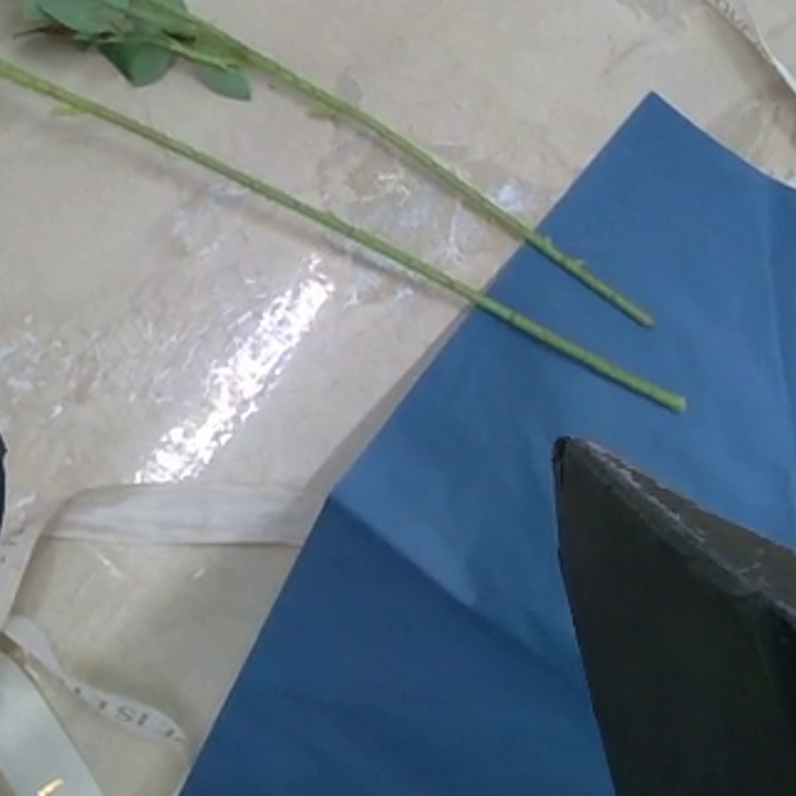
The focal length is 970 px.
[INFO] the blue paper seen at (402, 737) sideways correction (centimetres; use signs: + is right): 2.8
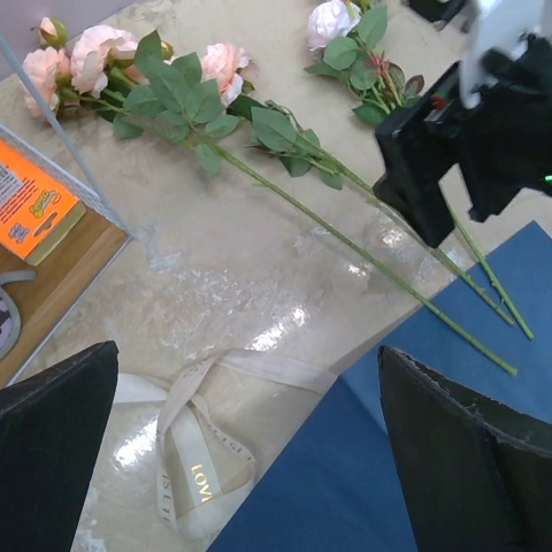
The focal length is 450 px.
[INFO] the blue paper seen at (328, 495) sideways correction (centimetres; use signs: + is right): 4.2
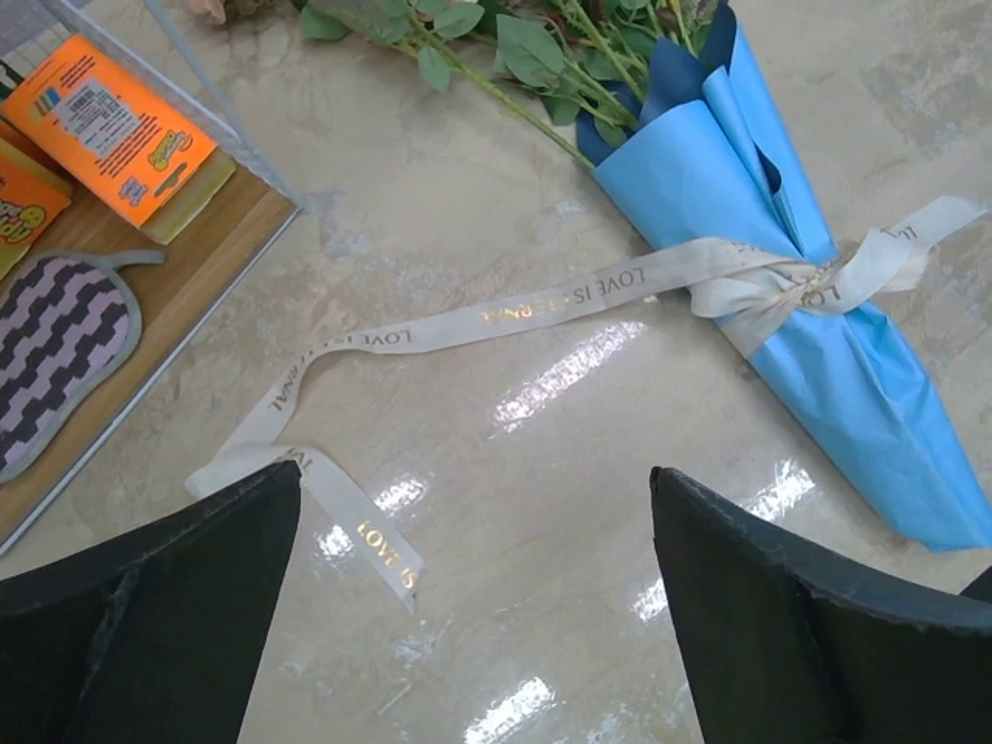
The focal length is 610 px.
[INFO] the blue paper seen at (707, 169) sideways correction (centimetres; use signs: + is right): 12.6
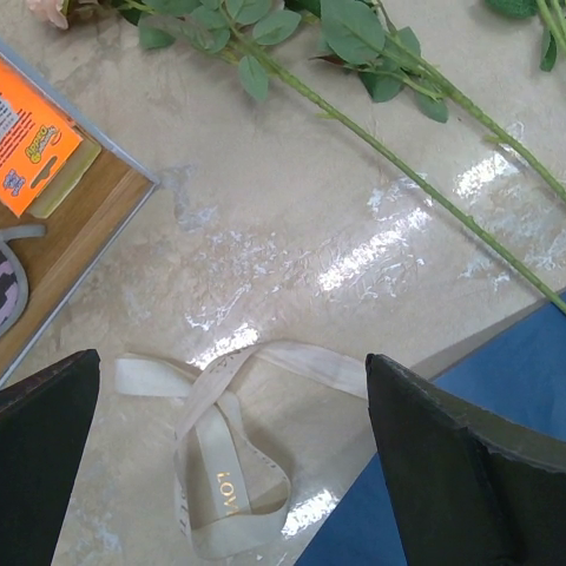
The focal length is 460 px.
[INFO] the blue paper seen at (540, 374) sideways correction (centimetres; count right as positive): 19.6
